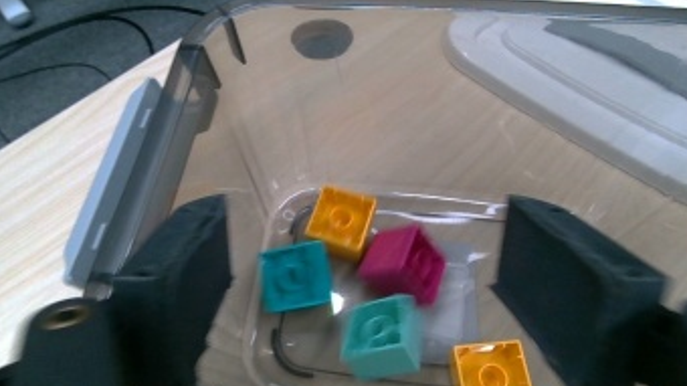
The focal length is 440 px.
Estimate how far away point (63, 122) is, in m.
0.32
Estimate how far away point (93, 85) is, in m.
1.21
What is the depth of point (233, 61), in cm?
18.9
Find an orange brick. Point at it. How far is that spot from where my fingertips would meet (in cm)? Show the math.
Where the fingertips would meet: pixel (366, 233), depth: about 11.4 cm
Orange brick: pixel (340, 221), depth: about 24.6 cm
Forward = object depth - fingertip depth = 24.6 - 11.4 = 13.2 cm
Right of the fingertips: about -0.3 cm
Down from the fingertips: about 0.2 cm
Distance = sqrt(forward^2 + right^2 + down^2) = sqrt(13.2^2 + (-0.3)^2 + 0.2^2) = 13.2 cm
